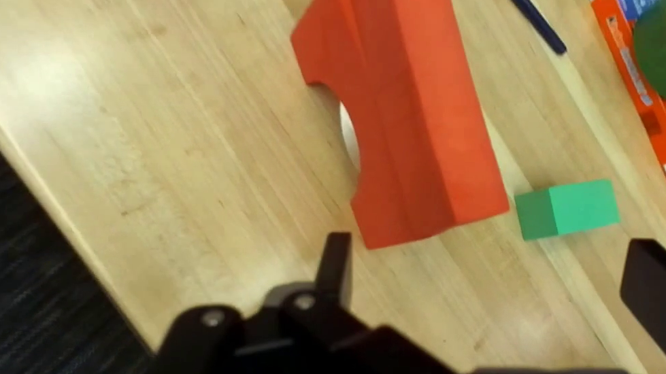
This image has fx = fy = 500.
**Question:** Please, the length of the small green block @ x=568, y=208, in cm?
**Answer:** Approx. 8.3 cm.

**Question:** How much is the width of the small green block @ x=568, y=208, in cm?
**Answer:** Approx. 3.8 cm.

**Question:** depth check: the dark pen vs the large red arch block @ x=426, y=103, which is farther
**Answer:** The dark pen.

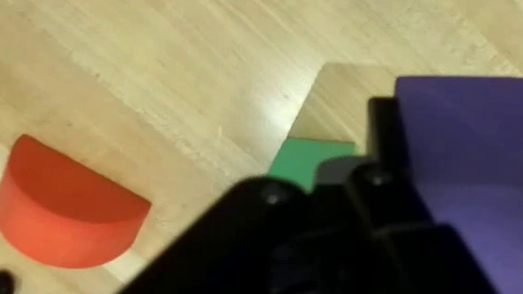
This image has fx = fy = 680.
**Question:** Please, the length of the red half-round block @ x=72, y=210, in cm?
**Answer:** Approx. 7.5 cm.

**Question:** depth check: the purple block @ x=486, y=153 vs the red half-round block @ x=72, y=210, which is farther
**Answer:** The red half-round block.

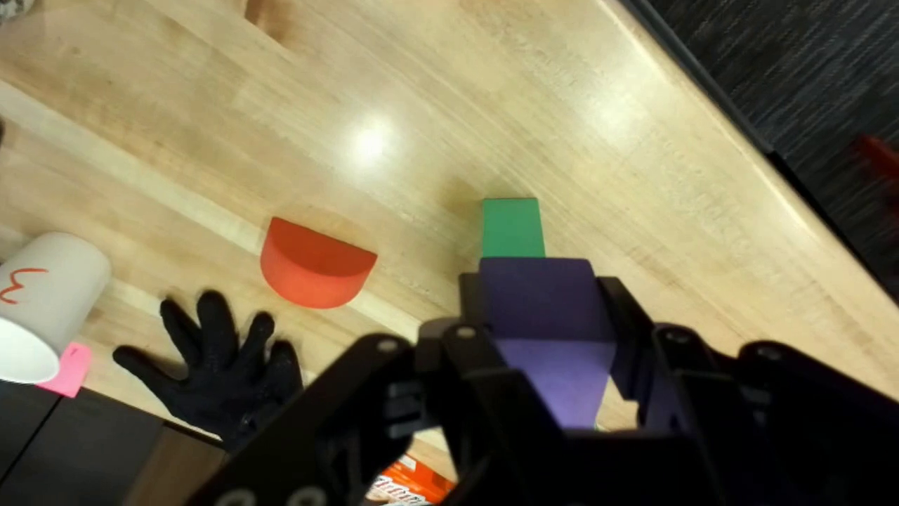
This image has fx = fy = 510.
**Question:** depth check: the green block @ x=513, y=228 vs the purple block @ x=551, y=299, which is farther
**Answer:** The green block.

